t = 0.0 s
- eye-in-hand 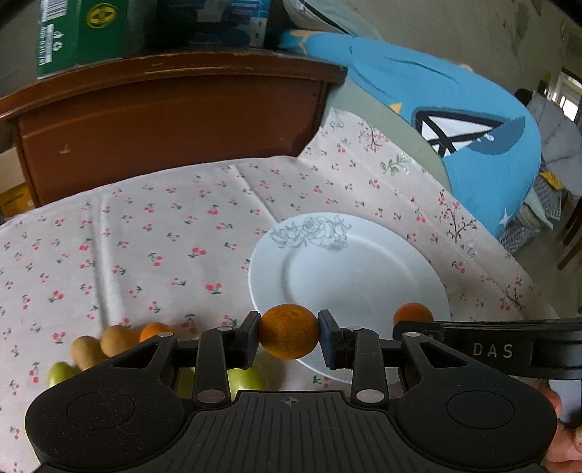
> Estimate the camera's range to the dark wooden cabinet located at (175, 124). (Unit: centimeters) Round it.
30 centimetres.
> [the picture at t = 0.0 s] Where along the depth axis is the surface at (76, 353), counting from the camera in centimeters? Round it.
14 centimetres.
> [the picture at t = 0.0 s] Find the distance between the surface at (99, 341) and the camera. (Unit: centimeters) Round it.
16 centimetres.
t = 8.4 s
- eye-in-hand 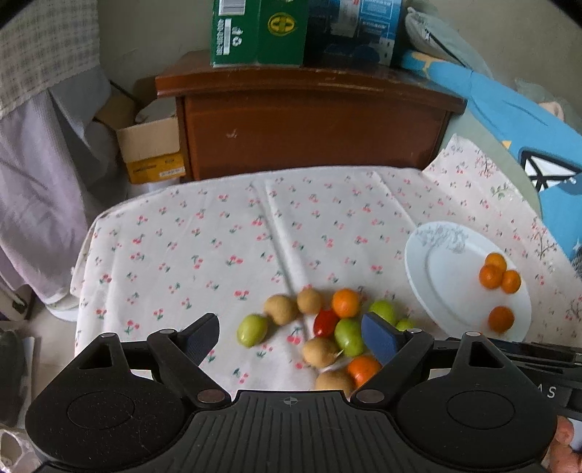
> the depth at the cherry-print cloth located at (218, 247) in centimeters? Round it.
31 centimetres.
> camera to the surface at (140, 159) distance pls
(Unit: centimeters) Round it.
45 centimetres.
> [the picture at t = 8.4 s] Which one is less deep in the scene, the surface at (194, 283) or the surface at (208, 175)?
The surface at (194, 283).
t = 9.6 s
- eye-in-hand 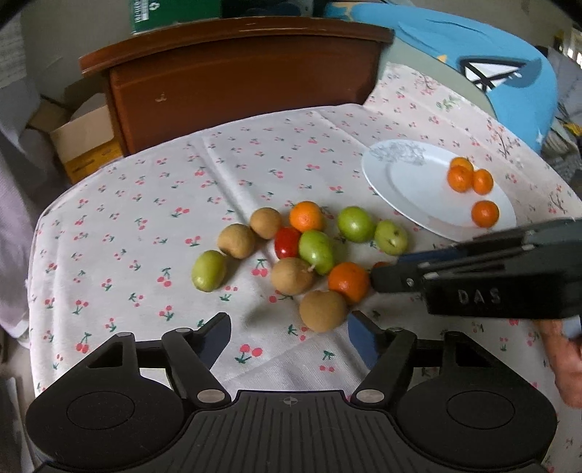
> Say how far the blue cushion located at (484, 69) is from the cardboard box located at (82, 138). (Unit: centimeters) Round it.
67 centimetres.
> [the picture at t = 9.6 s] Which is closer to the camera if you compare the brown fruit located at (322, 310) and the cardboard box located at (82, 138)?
The brown fruit.
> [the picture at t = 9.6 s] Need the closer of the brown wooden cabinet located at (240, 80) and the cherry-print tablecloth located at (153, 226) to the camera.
The cherry-print tablecloth.
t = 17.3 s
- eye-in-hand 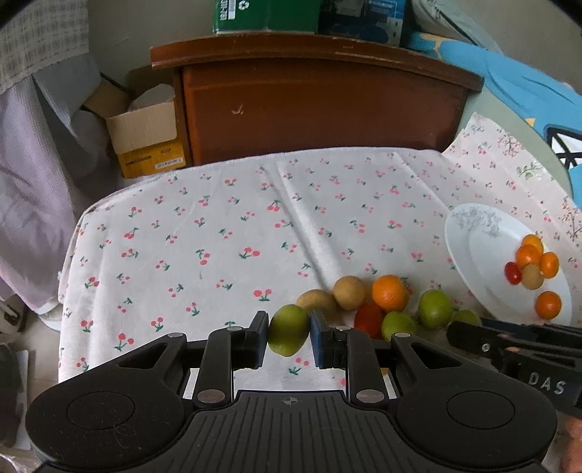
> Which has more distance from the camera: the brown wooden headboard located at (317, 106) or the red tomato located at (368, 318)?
The brown wooden headboard.
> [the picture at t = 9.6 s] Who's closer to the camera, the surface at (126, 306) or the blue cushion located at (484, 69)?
The surface at (126, 306).
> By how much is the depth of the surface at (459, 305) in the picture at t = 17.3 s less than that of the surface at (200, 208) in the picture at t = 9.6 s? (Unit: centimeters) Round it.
4 centimetres.
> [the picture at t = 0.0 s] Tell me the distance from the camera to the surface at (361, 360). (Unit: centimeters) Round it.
8 centimetres.
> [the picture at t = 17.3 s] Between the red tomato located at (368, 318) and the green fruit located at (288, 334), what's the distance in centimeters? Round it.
7 centimetres.
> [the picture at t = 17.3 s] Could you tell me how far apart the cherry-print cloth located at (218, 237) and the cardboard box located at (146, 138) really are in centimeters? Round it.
29 centimetres.
